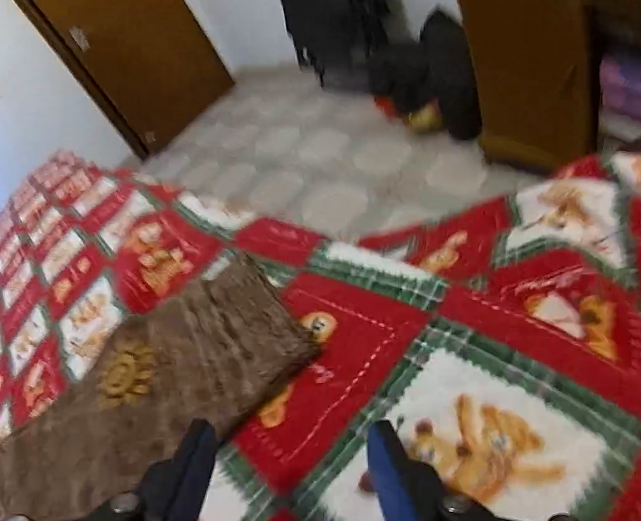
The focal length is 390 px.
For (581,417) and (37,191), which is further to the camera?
(37,191)

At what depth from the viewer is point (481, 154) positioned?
3.923ft

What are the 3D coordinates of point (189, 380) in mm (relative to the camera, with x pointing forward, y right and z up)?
(202, -74, -67)

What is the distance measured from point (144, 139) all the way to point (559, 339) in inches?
98.11

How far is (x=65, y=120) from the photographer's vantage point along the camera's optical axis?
1791 mm

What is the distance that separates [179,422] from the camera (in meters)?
0.182

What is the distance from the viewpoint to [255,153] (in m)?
1.732

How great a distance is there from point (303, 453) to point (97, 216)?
485 millimetres

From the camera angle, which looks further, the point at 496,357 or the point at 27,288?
the point at 27,288

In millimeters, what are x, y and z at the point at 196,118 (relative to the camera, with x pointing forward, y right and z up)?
(2389, -803, 993)

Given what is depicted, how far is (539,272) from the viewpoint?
0.565 feet

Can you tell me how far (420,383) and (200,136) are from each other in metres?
2.272

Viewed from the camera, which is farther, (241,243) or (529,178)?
(529,178)

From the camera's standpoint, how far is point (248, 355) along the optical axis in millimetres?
194

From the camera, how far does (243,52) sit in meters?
2.329

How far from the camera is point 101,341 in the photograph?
0.293 m

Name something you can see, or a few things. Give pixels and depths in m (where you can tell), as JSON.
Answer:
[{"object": "quilt", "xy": [517, 424], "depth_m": 0.107}, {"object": "tiled floor", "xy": [329, 168], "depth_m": 1.439}, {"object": "door", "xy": [110, 17]}, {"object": "wooden cabinet", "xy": [579, 30]}]

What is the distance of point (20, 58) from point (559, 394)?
2.510 m
